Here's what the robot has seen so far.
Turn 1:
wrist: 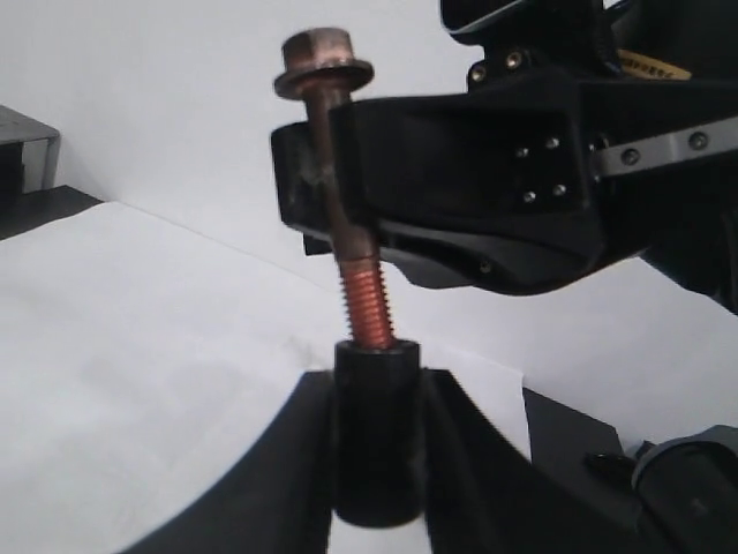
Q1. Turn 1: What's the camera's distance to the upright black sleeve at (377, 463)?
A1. 10.2 centimeters

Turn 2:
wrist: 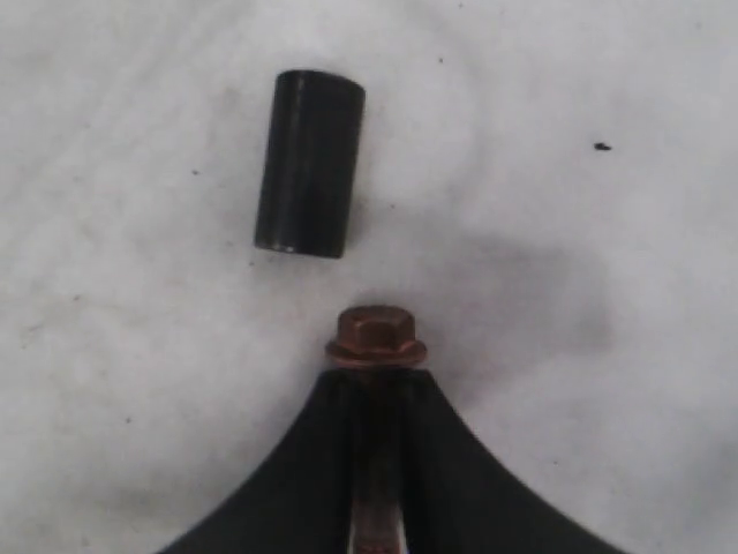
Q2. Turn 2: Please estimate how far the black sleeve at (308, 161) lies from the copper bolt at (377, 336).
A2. 3.6 centimeters

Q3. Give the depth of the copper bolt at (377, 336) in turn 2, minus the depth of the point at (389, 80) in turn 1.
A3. -45.1 centimeters

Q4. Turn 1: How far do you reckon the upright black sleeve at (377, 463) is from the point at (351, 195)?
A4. 5.3 centimeters

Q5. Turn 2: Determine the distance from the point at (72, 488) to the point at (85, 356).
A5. 2.7 centimeters

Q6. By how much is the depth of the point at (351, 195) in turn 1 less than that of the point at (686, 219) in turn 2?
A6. 2.3 centimeters

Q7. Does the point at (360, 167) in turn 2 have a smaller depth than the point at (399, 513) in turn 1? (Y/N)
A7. N

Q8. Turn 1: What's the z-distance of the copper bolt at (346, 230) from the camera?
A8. 11.7 centimeters

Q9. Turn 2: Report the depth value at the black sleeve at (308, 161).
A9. 10.5 centimeters

